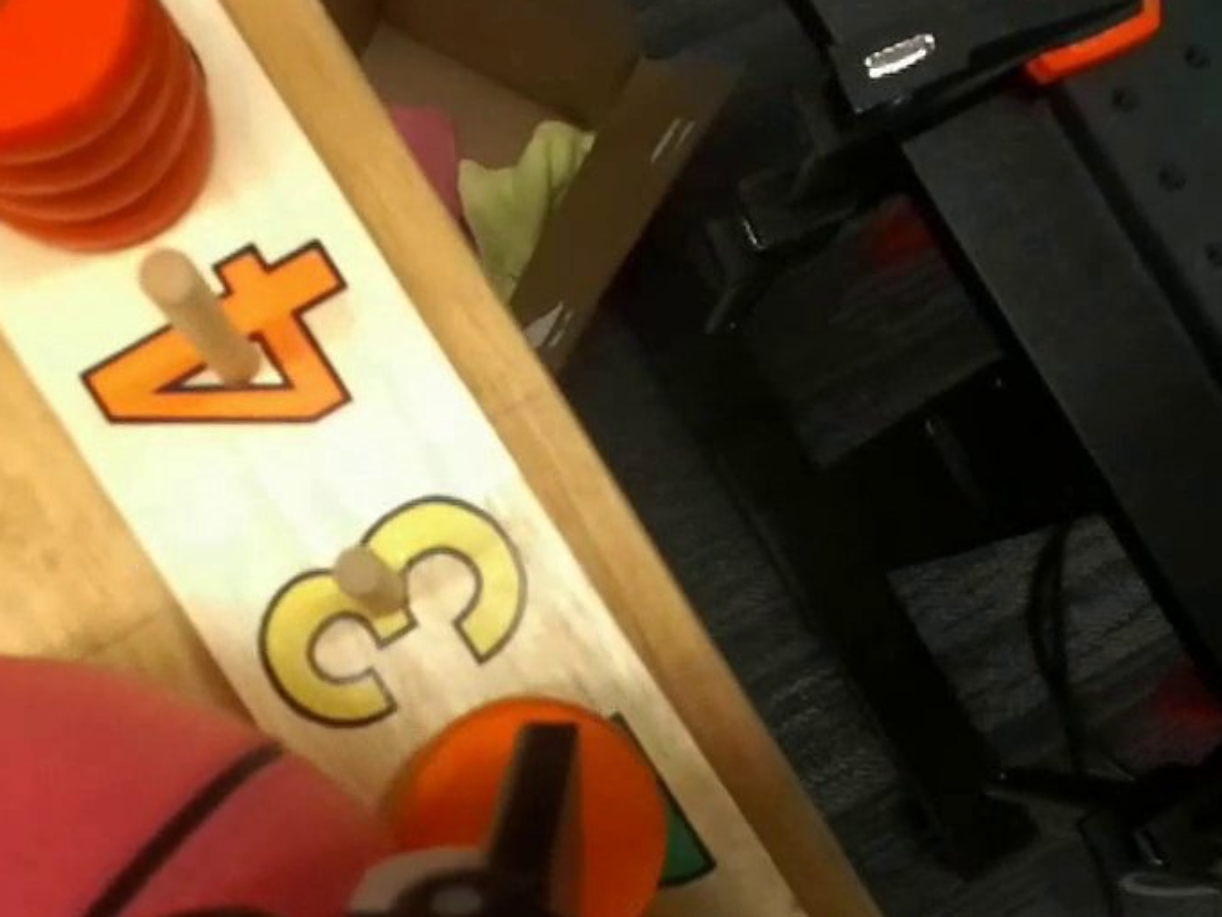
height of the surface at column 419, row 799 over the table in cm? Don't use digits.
Three centimetres.
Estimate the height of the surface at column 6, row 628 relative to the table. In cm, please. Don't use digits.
Zero centimetres.
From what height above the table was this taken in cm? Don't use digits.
Twenty-one centimetres.
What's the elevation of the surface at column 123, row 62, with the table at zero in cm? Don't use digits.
Five centimetres.
